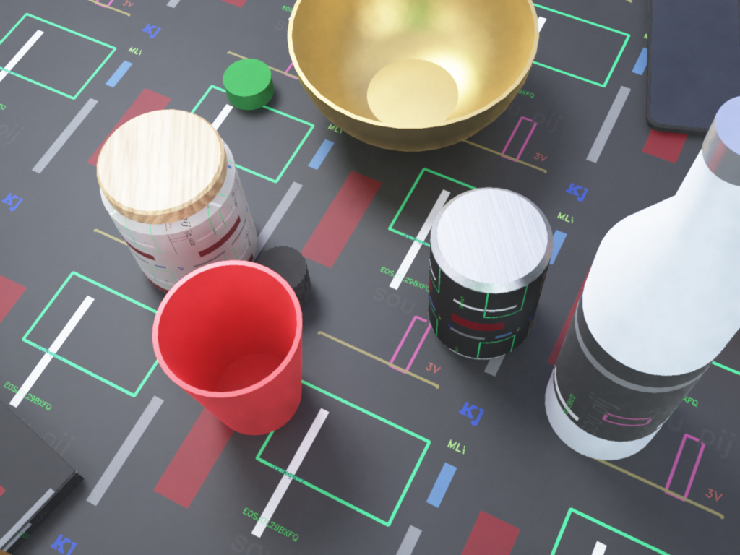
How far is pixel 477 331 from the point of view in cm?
55.8

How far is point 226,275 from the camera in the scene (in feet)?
1.740

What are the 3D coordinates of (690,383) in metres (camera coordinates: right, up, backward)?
(0.168, -0.056, -0.455)

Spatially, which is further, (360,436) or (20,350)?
(20,350)

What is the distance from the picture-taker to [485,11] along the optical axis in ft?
2.298

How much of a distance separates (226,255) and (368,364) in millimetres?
124

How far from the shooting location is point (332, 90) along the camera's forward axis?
2.282 feet

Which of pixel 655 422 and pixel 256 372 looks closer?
pixel 655 422

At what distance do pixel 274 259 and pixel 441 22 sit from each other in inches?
10.30

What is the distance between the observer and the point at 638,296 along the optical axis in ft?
1.302

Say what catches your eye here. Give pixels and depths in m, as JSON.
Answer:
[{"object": "bowl", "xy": [412, 65], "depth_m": 0.725}, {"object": "cap", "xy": [248, 84], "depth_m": 0.706}]

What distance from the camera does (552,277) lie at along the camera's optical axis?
0.630m

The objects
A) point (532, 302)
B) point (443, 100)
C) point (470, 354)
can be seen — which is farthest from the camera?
point (443, 100)

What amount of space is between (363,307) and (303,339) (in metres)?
0.049

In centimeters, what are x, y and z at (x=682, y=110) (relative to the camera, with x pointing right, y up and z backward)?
(24.6, 13.1, -68.4)

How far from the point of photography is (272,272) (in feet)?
1.699

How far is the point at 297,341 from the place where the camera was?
496mm

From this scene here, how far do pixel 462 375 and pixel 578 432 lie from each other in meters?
0.091
